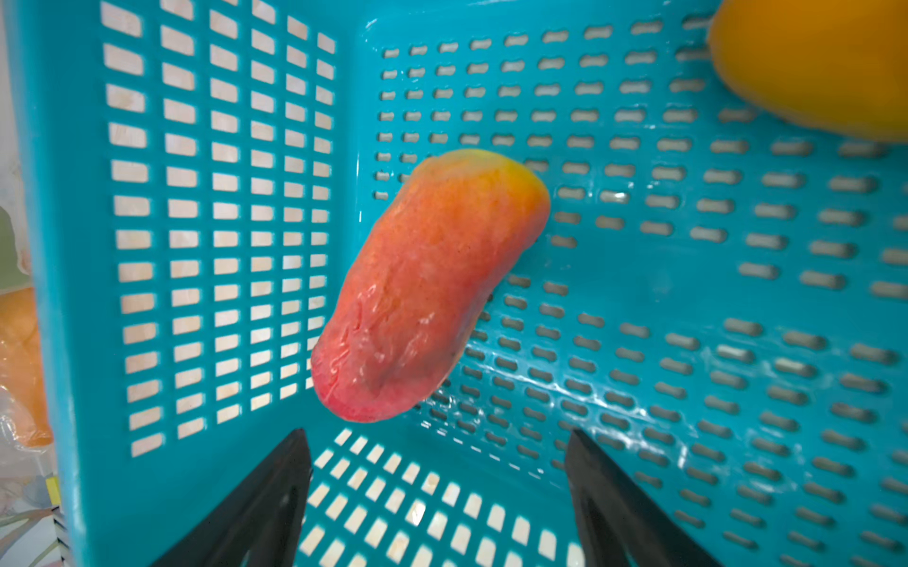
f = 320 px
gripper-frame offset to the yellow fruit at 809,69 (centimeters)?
right: 8.6, then up: 9.4, then forward: 2.5
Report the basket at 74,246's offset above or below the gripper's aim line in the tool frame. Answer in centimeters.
up: 5.0
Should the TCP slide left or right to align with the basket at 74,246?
left
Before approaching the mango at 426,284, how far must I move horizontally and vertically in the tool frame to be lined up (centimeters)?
left: 0.6, then up: 4.1
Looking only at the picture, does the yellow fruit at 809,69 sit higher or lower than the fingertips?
higher
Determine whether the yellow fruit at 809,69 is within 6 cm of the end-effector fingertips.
no
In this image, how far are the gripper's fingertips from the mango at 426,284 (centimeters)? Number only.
4.7
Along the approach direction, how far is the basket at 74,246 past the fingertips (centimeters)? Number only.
2.7
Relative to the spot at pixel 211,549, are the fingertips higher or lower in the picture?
higher
